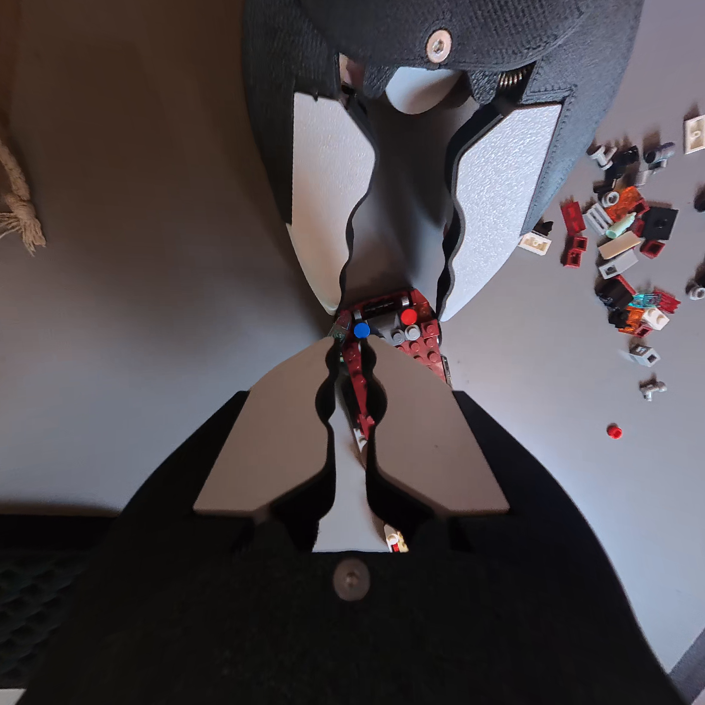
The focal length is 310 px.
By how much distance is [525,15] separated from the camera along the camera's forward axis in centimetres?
7.5

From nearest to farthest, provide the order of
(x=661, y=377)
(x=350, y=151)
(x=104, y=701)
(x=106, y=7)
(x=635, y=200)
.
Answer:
1. (x=104, y=701)
2. (x=350, y=151)
3. (x=106, y=7)
4. (x=635, y=200)
5. (x=661, y=377)

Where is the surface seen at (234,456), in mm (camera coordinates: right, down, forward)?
(-28, 25, 74)

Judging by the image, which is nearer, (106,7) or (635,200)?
(106,7)

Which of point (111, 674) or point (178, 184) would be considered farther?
point (178, 184)

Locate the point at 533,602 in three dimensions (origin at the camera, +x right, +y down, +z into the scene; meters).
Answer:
(0.027, 0.038, 0.046)

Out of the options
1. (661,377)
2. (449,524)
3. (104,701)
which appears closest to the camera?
(104,701)

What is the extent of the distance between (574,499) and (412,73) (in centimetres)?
26.8

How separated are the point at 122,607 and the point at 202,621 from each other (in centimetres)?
1.6

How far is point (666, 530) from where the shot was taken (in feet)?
0.764

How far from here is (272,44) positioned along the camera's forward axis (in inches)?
3.29

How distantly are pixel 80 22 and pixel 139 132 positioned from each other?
4.6 cm

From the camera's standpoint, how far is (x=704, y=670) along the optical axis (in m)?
0.273

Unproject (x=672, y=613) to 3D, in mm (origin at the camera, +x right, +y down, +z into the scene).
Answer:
(266, 218, 254)

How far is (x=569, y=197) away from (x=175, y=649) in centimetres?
23.2

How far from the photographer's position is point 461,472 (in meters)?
0.070

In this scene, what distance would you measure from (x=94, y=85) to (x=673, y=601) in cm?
51.6

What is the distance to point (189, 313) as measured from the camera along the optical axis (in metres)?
0.176

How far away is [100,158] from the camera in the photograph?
156 millimetres

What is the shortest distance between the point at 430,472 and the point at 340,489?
15.4 centimetres

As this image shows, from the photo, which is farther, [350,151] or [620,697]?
[350,151]

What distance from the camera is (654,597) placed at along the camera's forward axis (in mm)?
248

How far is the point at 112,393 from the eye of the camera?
0.599ft
